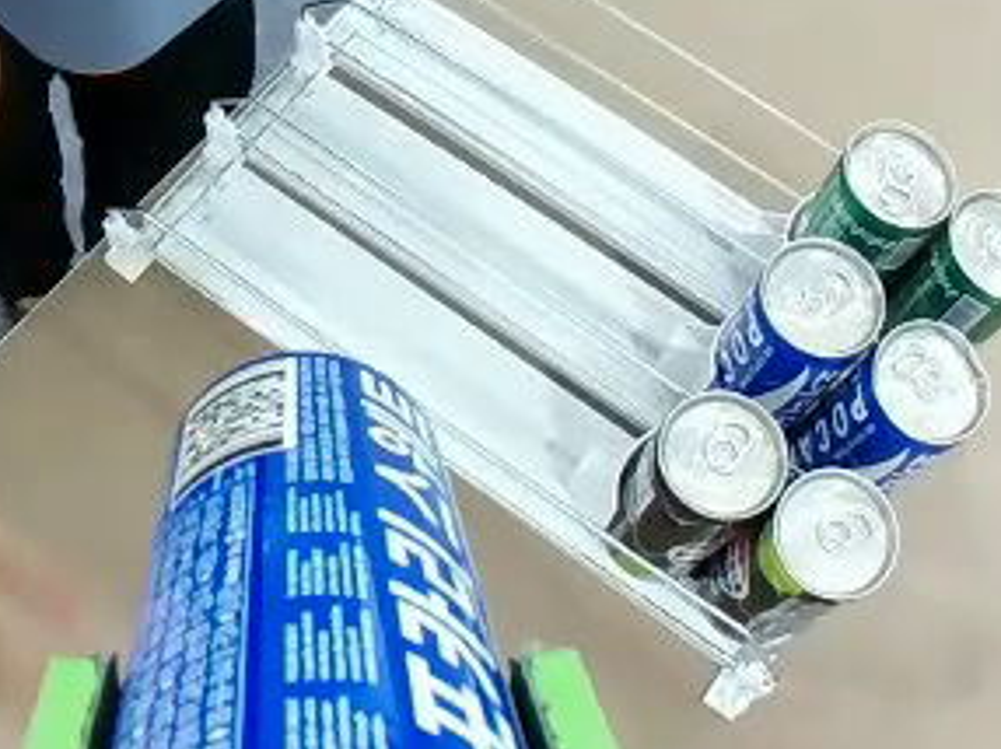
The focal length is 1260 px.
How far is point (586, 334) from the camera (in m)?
0.61
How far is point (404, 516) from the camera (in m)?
0.15
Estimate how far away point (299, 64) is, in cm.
67.3
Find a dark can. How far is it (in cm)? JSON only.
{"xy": [712, 470], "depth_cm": 46.2}
